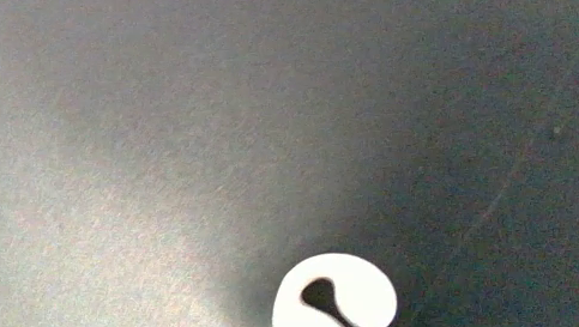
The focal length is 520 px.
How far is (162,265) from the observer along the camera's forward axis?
5.57 inches

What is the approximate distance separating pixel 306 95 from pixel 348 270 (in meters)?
0.041

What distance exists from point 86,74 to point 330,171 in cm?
8.0

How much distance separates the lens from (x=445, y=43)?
11.4 centimetres

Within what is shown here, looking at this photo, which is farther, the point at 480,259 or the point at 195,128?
the point at 195,128

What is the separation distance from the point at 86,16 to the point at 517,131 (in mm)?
118

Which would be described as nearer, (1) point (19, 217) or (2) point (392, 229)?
(2) point (392, 229)

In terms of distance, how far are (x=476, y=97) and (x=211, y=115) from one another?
0.062 meters

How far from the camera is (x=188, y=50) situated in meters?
0.136

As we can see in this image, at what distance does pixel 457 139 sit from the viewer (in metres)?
0.114

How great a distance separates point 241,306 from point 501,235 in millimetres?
62

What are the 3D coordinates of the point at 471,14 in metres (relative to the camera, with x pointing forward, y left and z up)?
(0.112, -0.037, 0.031)

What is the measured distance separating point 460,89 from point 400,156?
1.9cm

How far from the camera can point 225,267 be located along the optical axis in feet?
0.442

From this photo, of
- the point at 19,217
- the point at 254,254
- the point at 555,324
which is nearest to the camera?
the point at 555,324

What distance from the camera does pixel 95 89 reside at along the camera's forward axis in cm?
14.8

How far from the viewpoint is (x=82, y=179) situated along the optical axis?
0.494 ft

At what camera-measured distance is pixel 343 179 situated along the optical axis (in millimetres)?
123

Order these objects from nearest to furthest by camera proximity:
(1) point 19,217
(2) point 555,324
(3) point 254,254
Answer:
(2) point 555,324 < (3) point 254,254 < (1) point 19,217

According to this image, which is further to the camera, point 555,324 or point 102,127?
point 102,127

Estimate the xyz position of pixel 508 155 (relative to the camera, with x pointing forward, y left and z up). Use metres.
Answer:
(0.111, -0.043, 0.002)

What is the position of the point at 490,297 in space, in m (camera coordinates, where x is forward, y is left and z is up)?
(0.114, -0.039, -0.026)

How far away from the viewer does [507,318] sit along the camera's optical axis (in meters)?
0.113
